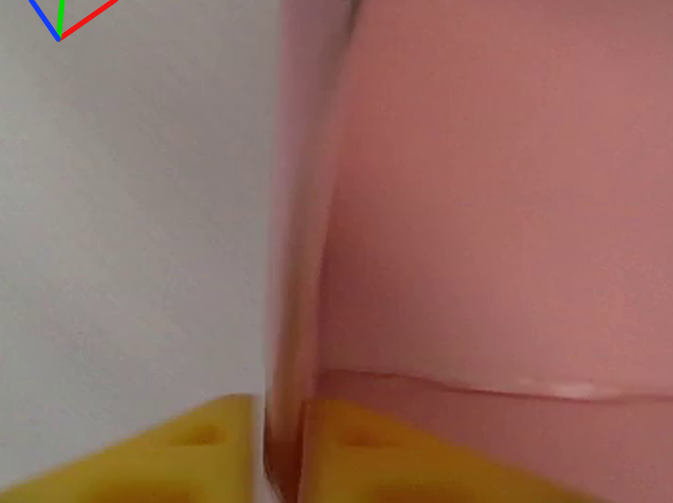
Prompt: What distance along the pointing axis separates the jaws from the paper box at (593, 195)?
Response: The paper box at (593, 195) is 1.6 inches ahead.

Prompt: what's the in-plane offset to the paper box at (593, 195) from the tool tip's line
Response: 1.9 inches to the right and 0.5 inches up to line up with the paper box at (593, 195).

